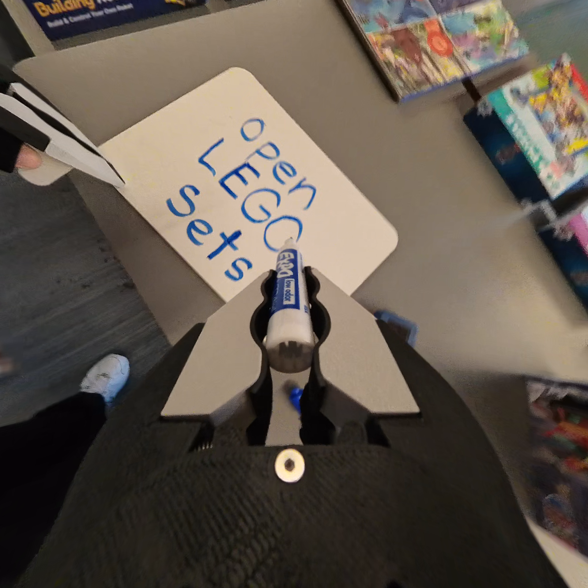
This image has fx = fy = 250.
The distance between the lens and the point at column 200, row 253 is 28.2 cm.
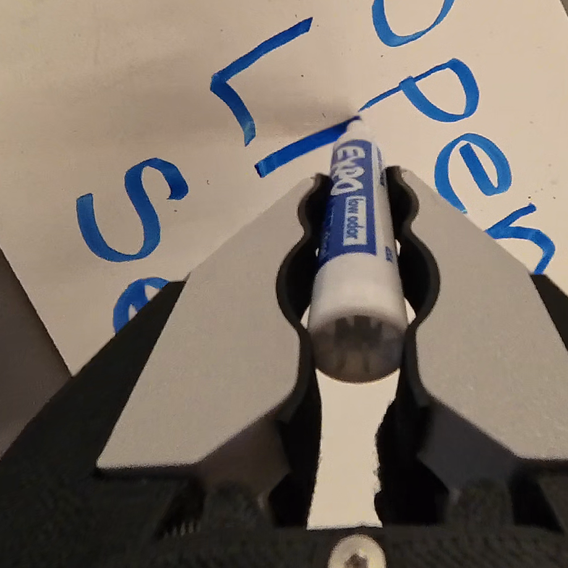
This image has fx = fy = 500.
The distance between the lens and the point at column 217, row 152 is 18.7 cm.
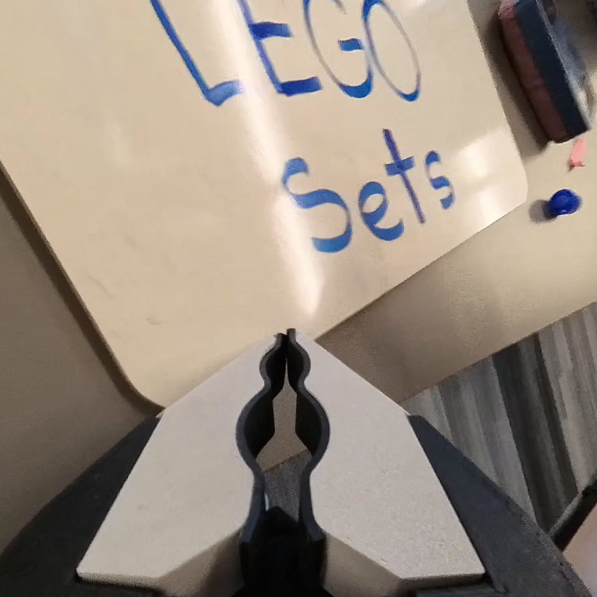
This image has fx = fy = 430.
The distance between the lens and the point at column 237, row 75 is 18.2 cm.
